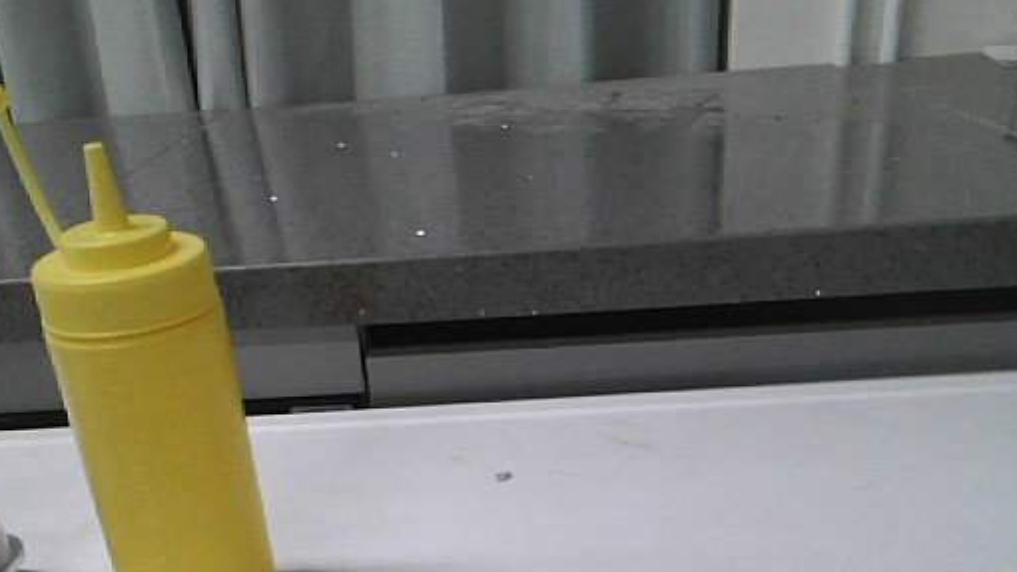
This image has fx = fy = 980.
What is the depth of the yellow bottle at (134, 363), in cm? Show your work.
Physical span ~ 6.0 cm
Opposite edges: (60, 384), (227, 337)
Apparent span = sqrt((227 - 60)**2 + (384 - 337)**2) = 173 px
Distance = focal length * physical span / apparent span = 980 * 6.0 / 173 = 34.0 cm
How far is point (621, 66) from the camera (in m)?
1.131
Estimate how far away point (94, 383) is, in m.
0.338
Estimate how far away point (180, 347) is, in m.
0.342
